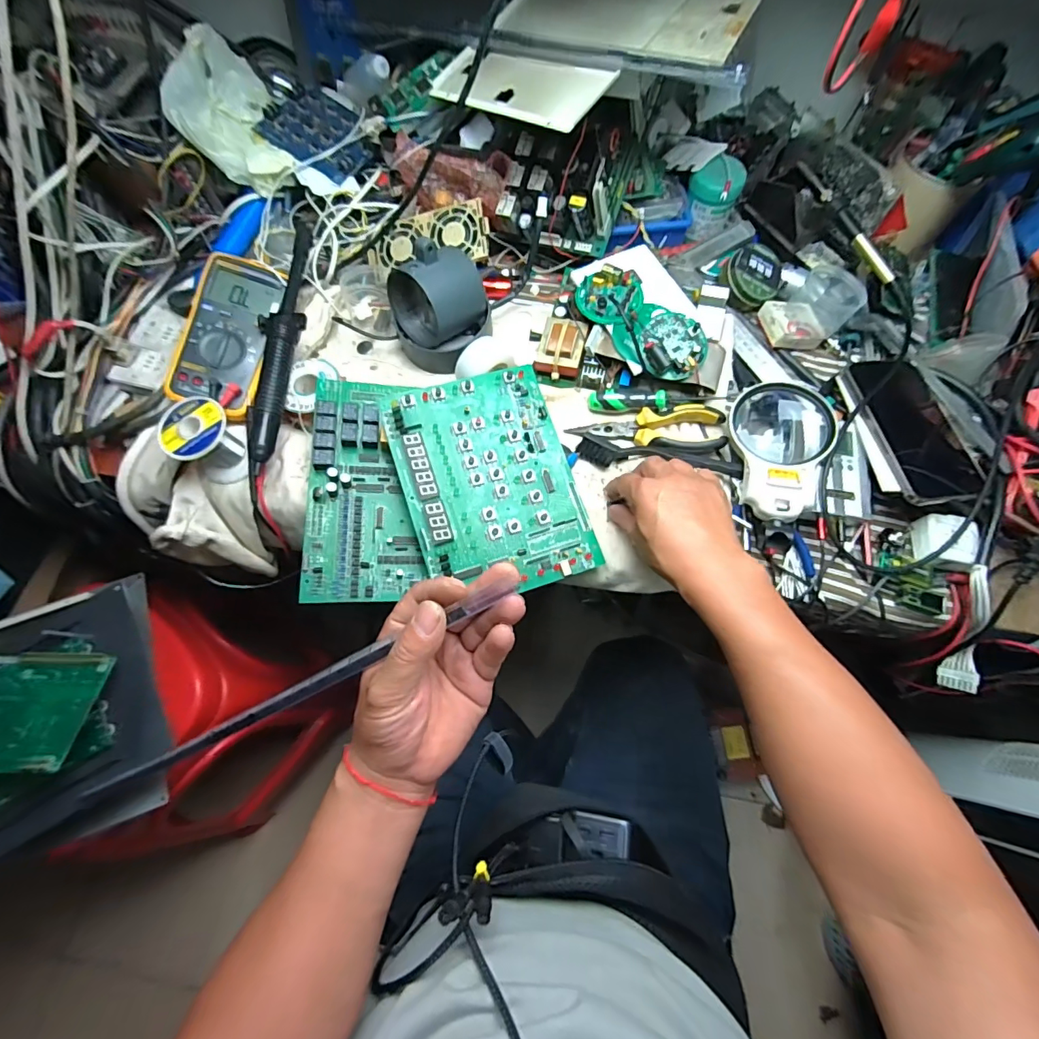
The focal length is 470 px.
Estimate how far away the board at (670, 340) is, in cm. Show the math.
Opposite edges: (673, 311), (673, 381)
Actual size across the line of sight ≈ 7.3 cm
Apparent size = 381 - 311 = 70 px
Depth = focal length · actual size / apparent size = 470 · 7.3 / 70 = 49.0 cm
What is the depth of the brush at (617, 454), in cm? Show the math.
Opposite edges: (575, 449), (741, 467)
Actual size across the line of sight ≈ 17.1 cm
Apparent size = √((741 - 575)² + (467 - 449)²) = 167 px
Depth = focal length · actual size / apparent size = 470 · 17.1 / 167 = 48.1 cm
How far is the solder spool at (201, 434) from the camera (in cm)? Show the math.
Opposite edges: (156, 438), (246, 438)
Actual size across the line of sight ≈ 9.2 cm
Apparent size = 246 - 156 = 90 px
Depth = focal length · actual size / apparent size = 470 · 9.2 / 90 = 48.0 cm
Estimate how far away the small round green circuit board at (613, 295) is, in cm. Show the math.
Opposite edges: (573, 295), (643, 295)
Actual size across the line of sight ≈ 7.6 cm
Apparent size = 643 - 573 = 70 px
Depth = focal length · actual size / apparent size = 470 · 7.6 / 70 = 51.0 cm
